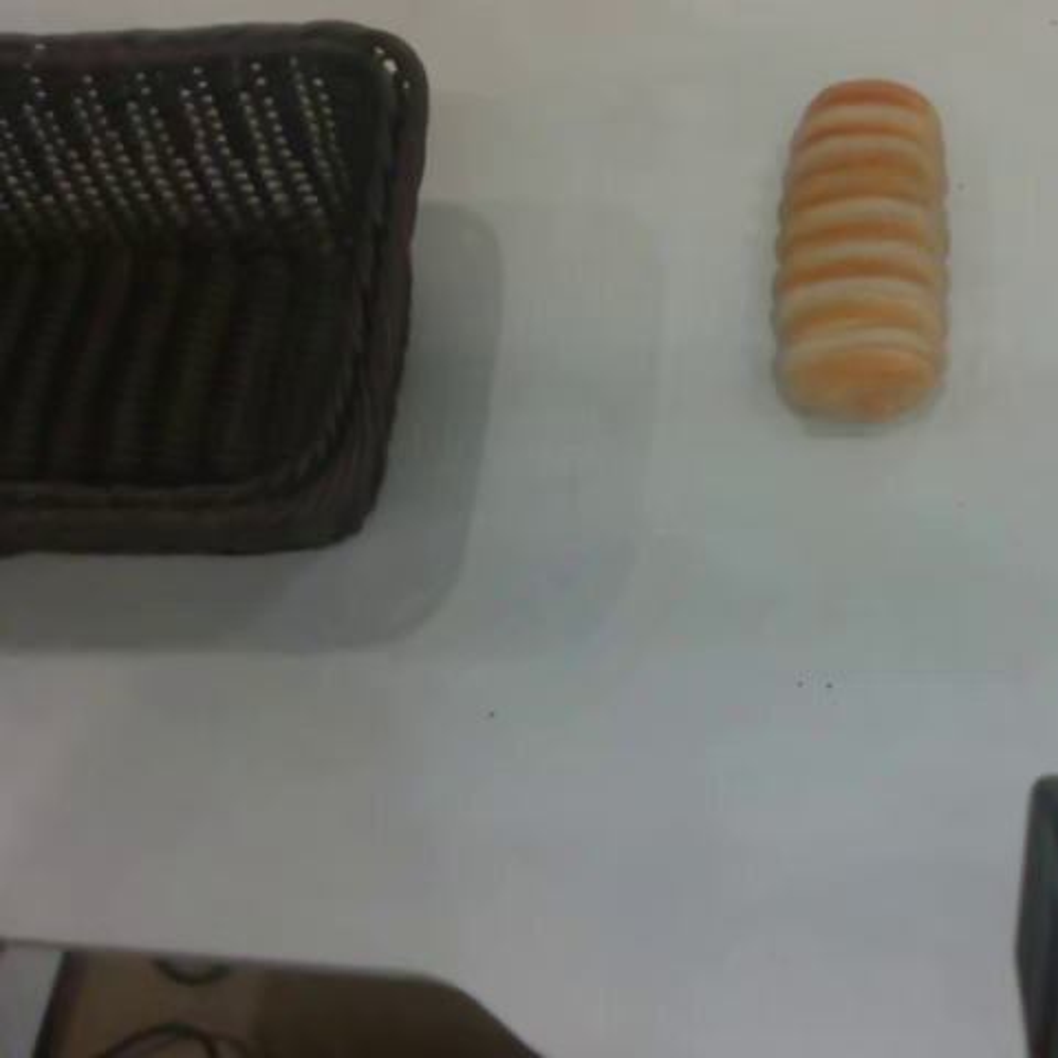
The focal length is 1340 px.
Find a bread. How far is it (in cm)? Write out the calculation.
Position in the image: (862, 250)
Opposite edges: (861, 80), (861, 422)
Size in pixels = 422 - 80 = 342 px
Actual size ≈ 12.8 cm
Distance = focal length · actual size / size in pixels = 1340 · 12.8 / 342 = 50.2 cm
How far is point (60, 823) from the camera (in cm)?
46.6
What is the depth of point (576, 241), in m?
0.56
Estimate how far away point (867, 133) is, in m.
0.49
